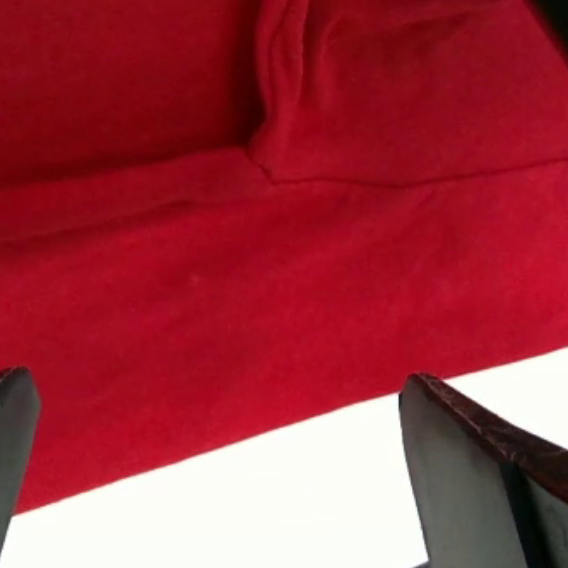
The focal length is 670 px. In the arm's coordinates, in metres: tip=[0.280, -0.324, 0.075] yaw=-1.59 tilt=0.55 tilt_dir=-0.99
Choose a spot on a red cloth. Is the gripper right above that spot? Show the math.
Red cloth: at (219, 159)
Spot straight below the gripper: (134, 277)
Gap right in the picture ≈ 0.025 m
Gap up in the picture ≈ 0.030 m
Picture right, in the arm's axes = (cos(yaw), sin(yaw)) = (cos(-1.59), sin(-1.59)) = (-0.019, -1.000)
Picture up, in the arm's axes = (-sin(yaw), cos(yaw)) = (1.000, -0.019)
Move = gap right · picture right + gap up · picture up = 0.025 · (-0.019, -1.000) + 0.030 · (1.000, -0.019) = (0.030, -0.026) m
New position = tip + move = (0.280, -0.324) + (0.030, -0.026) = (0.310, -0.350) m
Length of the move = √(0.030² + (-0.026)²) = 0.040 m
Lined up (within 0.02 m)? 0.040 ≥ 0.02, so no
